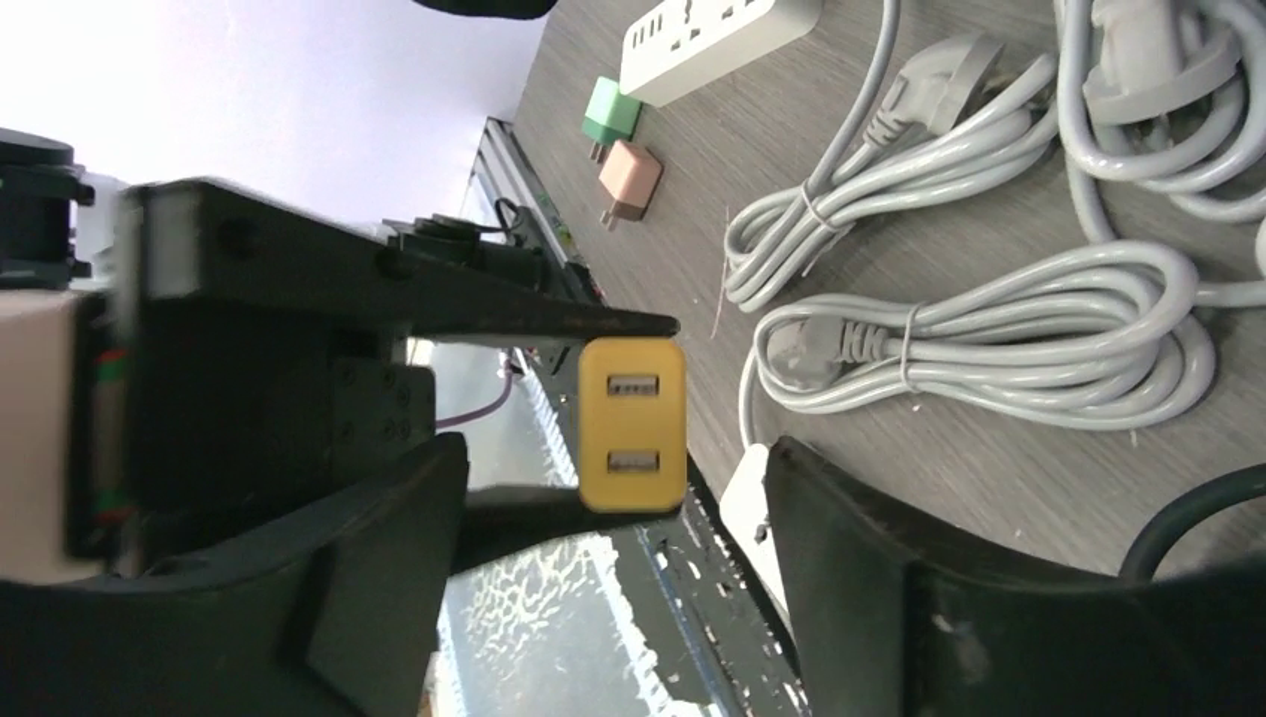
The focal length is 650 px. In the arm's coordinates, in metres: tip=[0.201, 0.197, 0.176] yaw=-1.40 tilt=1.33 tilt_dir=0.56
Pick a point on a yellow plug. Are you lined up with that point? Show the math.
Yellow plug: at (630, 366)
Going straight down, the gripper lands at: (612, 444)
Error right in the picture ≈ 0.005 m
Error up in the picture ≈ 0.018 m
Picture right, in the arm's axes = (cos(yaw), sin(yaw)) = (cos(-1.40), sin(-1.40)) = (0.170, -0.985)
Picture up, in the arm's axes = (-sin(yaw), cos(yaw)) = (0.985, 0.170)
Move = error right × picture right + error up × picture up = 0.005 × (0.170, -0.985) + 0.018 × (0.985, 0.170) = (0.019, -0.002) m
Goal = tip + move = (0.201, 0.197) + (0.019, -0.002) = (0.220, 0.195) m
Length of the move = √(0.019² + (-0.002)²) = 0.019 m
Lined up (within 0.02 m)? 0.019 < 0.02, so yes
